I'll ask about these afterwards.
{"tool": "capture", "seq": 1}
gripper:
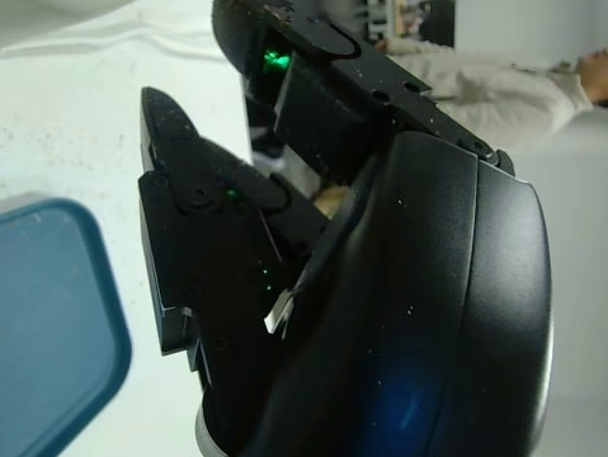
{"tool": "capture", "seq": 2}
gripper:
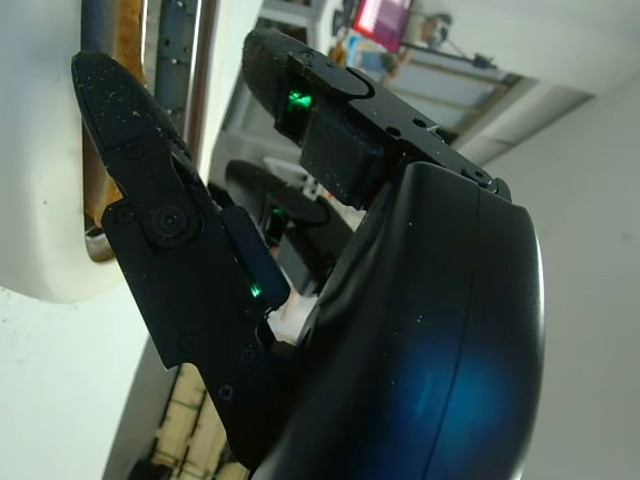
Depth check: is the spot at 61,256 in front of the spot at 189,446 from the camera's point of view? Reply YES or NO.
YES.
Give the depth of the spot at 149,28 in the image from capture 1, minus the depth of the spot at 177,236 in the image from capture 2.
261 mm.
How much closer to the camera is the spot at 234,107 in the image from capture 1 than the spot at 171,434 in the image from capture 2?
2641 mm.
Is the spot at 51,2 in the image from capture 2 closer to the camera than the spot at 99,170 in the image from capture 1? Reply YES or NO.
YES.
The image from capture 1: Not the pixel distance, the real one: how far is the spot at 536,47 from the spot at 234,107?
3351 mm.
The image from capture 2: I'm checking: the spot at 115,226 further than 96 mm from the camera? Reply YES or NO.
NO.
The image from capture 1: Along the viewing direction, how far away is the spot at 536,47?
2986 mm.
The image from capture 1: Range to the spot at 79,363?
278 mm.
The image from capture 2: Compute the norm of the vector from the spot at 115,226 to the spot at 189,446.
3862 mm.
